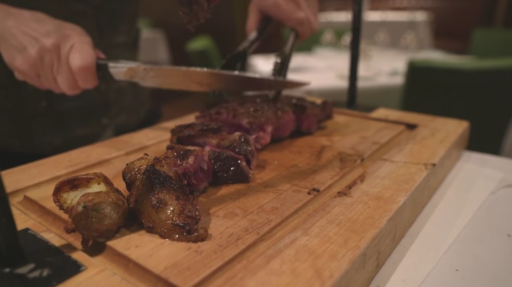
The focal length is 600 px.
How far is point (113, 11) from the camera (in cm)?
82.3
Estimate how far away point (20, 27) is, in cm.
68.8
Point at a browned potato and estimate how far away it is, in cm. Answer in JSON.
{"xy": [91, 205], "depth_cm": 50.0}
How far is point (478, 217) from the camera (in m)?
0.618
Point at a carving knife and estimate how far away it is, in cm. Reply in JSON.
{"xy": [193, 77], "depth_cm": 68.9}
